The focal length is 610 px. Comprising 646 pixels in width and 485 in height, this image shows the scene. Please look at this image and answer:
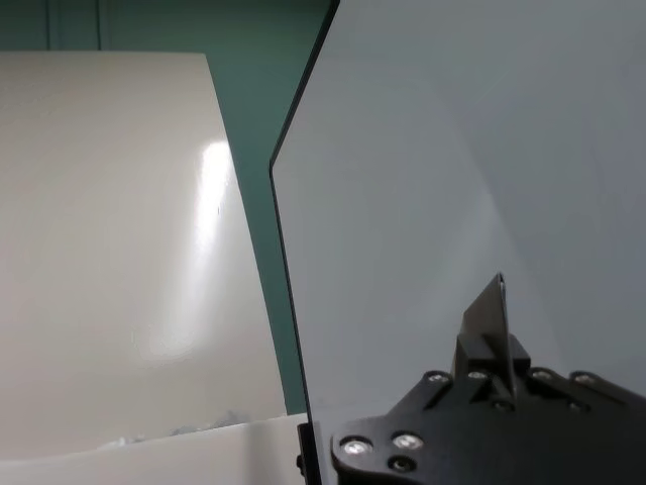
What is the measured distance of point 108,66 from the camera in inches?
65.47

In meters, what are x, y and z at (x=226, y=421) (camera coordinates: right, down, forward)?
(-0.194, 0.312, 1.120)

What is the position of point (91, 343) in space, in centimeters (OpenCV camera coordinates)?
(-46.4, 17.7, 118.3)

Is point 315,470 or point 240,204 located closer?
point 315,470

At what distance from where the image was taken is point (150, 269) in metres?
1.316

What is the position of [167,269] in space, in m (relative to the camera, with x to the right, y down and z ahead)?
(-0.359, 0.040, 1.327)

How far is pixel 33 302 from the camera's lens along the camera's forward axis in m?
1.203

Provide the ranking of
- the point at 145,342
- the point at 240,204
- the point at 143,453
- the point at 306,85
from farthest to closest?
the point at 240,204 → the point at 145,342 → the point at 143,453 → the point at 306,85

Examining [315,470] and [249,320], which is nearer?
[315,470]

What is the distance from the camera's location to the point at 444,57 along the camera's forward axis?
1.519 feet

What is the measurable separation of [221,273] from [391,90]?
88.4 centimetres

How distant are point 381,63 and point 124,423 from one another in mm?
840

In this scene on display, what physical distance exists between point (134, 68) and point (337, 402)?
4.266 feet

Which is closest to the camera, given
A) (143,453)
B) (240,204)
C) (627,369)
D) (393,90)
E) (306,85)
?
(627,369)

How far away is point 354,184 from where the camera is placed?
0.639 meters

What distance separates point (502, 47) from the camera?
0.402 meters

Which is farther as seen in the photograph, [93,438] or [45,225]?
[45,225]

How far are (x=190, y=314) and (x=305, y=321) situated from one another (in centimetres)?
50.9

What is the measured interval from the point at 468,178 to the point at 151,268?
1.007m

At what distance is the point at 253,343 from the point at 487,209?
36.14 inches

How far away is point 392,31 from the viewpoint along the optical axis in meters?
0.539

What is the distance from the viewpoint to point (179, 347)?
4.017 feet

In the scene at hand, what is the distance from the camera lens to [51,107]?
4.988 ft
